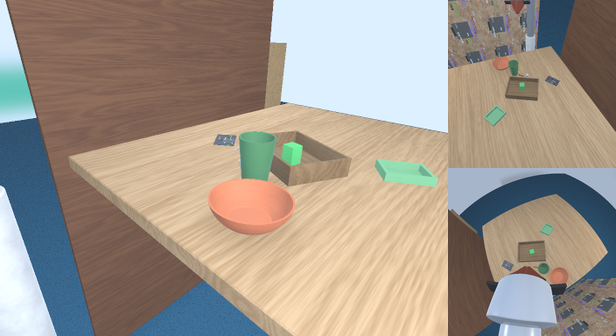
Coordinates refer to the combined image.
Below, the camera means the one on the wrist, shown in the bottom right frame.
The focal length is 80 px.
est. distance the cup at (543,268) to the card at (507,265):
0.263 meters
the tray at (546,229) / the bowl at (559,275) distance:
0.370 meters
the card at (507,265) camera depth:
0.550 meters
the surface at (505,229) distance from lens:
0.658 meters
depth order the cup at (543,268) vs the surface at (478,226) - farther:
the surface at (478,226)
nearest to cam (the surface at (546,233)|the surface at (572,266)):
the surface at (572,266)
the tray at (546,229) camera distance:
0.600 meters
